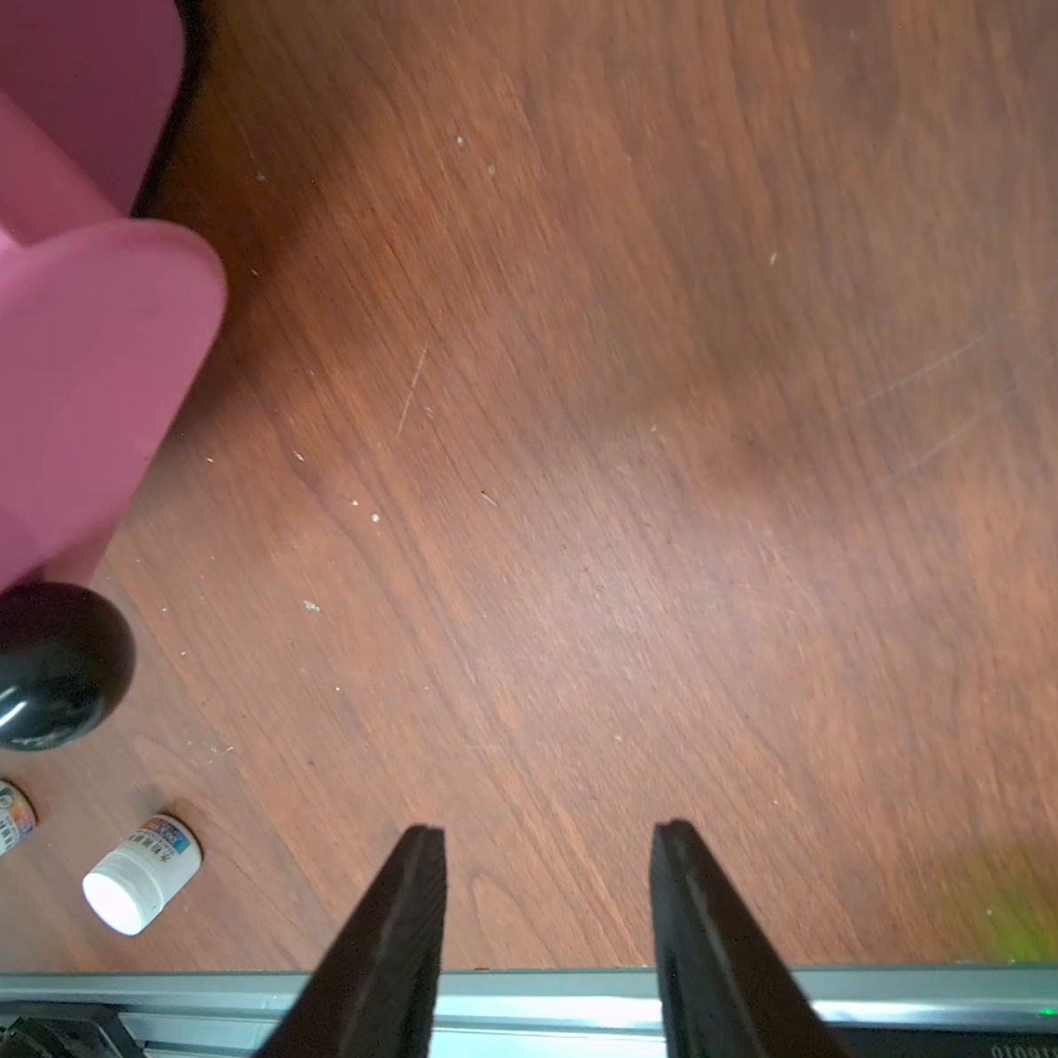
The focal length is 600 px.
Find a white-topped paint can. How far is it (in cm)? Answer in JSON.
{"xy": [135, 879], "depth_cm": 26.1}
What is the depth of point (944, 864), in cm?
15.9
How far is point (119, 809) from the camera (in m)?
0.300
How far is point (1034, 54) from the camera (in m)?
0.101
